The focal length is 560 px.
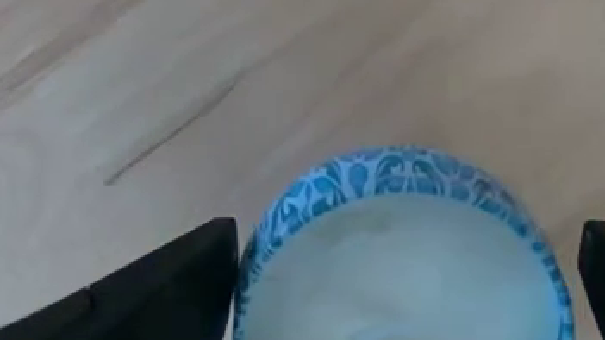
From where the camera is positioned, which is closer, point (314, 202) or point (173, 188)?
point (314, 202)

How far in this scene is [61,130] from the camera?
0.13 m

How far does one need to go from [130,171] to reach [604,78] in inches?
4.23

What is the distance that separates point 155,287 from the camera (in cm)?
7.8

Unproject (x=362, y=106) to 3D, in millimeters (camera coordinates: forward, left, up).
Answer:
(122, -14, 14)

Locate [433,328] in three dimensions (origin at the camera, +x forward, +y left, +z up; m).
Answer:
(0.095, -0.023, -0.027)

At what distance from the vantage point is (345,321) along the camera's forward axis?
3.78 inches

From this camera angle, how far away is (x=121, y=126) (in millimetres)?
128

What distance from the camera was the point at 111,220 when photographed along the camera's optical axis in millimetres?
133

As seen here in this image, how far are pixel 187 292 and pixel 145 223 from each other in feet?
0.16

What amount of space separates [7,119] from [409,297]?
0.10 m

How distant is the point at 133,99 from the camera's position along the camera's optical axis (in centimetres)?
12.6

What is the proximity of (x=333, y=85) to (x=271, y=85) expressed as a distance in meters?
0.01

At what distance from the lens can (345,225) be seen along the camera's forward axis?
91mm

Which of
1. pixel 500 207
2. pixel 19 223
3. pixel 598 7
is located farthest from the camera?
pixel 19 223

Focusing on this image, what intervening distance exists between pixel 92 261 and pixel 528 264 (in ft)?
0.32

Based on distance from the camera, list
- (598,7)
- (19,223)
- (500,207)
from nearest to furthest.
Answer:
(500,207)
(598,7)
(19,223)

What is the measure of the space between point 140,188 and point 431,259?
0.231 ft

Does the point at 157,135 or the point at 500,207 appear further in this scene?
the point at 157,135

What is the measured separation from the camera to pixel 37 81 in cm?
12.8

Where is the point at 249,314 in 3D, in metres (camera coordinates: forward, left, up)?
(0.097, 0.009, -0.024)

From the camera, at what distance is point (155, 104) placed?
126 millimetres

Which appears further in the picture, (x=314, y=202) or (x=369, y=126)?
(x=369, y=126)
